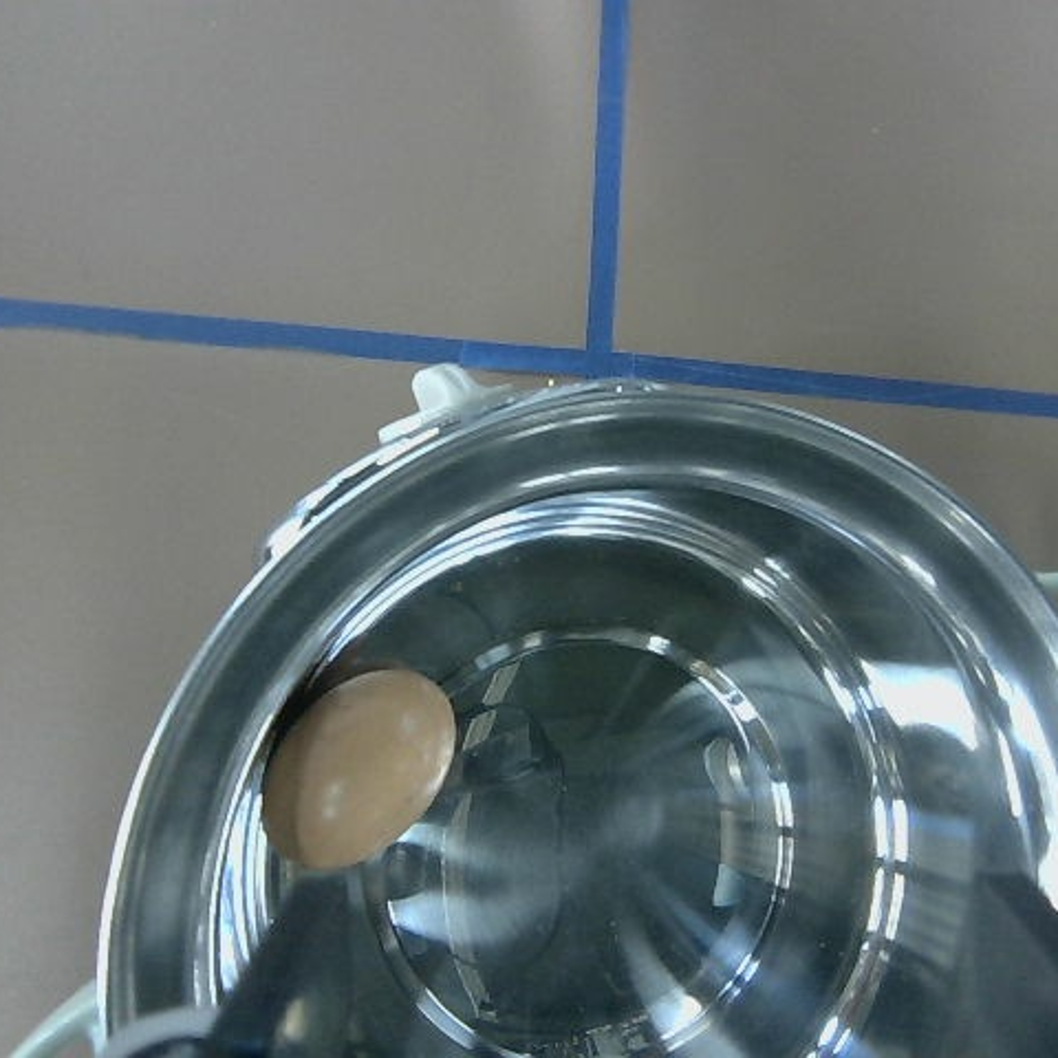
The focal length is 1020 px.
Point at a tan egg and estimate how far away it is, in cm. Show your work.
Pixel: (360, 765)
Endpoints: (277, 850), (439, 688)
Span in the image = sqrt((439 - 277)**2 + (850 - 688)**2) = 229 px
True span ~ 5.9 cm
Distance = focal length * true span / span in the image = 1020 * 5.9 / 229 = 26.3 cm
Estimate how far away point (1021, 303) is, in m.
0.416
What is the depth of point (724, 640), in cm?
31.9
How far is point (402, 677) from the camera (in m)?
0.285
